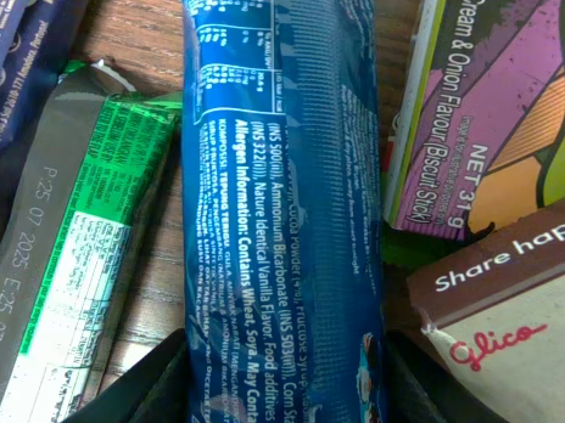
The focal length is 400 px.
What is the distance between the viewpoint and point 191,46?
2.98 inches

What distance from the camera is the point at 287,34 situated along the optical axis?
0.073 metres

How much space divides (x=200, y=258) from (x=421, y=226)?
0.150 ft

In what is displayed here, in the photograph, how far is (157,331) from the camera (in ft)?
0.349

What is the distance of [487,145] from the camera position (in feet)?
0.263

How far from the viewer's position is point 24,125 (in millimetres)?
91

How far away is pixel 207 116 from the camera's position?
0.237 feet

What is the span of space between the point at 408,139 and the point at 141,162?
6.0 cm

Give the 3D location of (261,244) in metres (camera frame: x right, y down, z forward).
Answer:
(-0.004, 0.006, 0.068)

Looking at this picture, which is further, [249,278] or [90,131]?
[90,131]

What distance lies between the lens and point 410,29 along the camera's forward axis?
0.379 feet

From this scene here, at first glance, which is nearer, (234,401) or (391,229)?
(234,401)

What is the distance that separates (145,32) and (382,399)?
0.112 meters

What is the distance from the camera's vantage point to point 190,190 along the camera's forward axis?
0.248ft

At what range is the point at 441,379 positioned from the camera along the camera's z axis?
0.222 feet

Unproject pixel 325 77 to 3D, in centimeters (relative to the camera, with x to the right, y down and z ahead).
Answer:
(0.8, -2.6, 7.5)

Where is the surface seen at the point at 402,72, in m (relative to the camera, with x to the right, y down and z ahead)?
(0.035, -0.040, 0.114)

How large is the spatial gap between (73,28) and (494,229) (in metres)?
0.110

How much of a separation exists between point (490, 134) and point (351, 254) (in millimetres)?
38

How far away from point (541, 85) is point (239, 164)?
6.3cm
